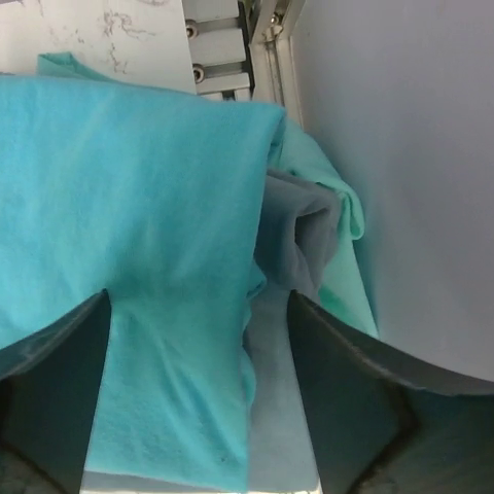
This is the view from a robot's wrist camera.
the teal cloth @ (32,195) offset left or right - 0.066 meters left
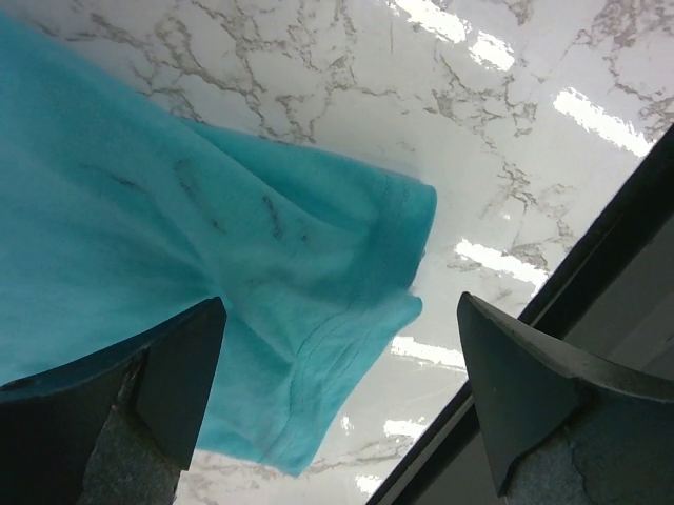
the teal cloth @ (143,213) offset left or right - 0.062 meters left
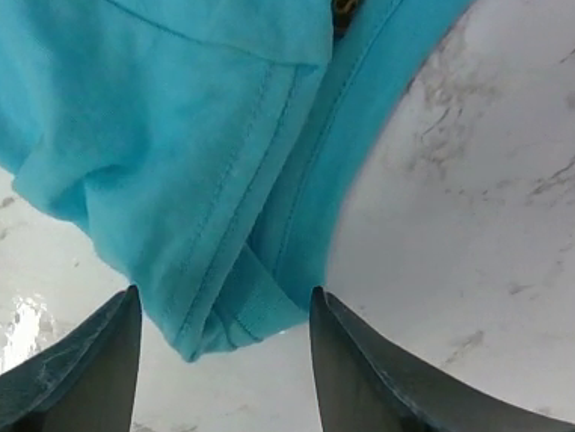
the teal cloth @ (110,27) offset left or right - 0.028 meters left
